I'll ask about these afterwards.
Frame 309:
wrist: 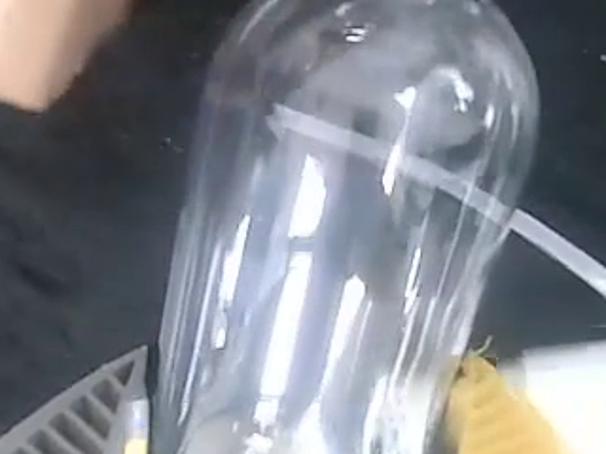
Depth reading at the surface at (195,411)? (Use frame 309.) 0.116m.
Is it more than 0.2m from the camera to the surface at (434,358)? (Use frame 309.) No.
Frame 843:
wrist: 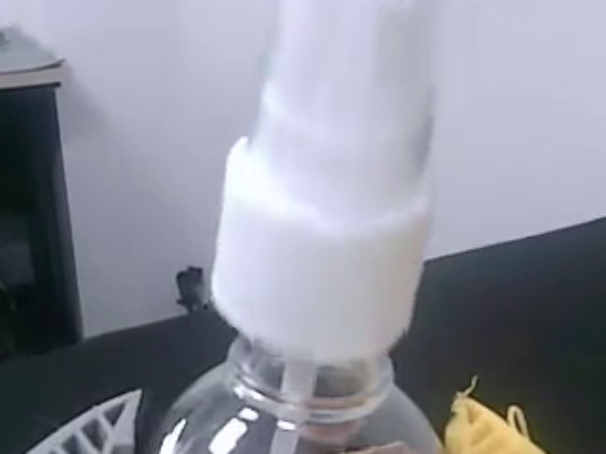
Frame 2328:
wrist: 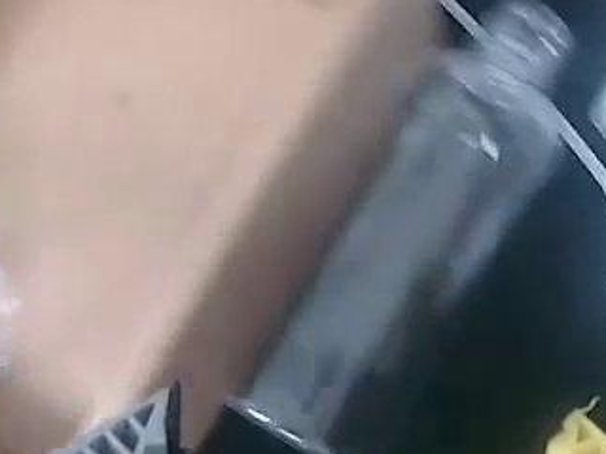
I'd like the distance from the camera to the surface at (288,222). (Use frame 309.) 0.105m.
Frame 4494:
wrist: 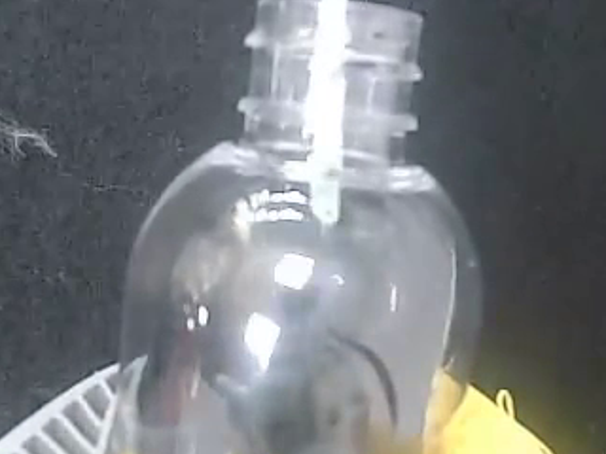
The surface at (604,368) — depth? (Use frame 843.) 0.495m.
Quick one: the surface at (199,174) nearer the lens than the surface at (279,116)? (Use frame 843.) No.
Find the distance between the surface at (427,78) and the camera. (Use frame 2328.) 0.228m.
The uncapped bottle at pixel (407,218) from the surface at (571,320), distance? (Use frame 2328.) 0.046m.
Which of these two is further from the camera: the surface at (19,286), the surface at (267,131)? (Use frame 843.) The surface at (19,286).
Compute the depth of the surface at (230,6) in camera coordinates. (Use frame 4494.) 0.175m.
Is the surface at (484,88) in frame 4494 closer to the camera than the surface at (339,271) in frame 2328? Yes.
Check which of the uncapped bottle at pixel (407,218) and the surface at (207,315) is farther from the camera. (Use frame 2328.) The uncapped bottle at pixel (407,218).
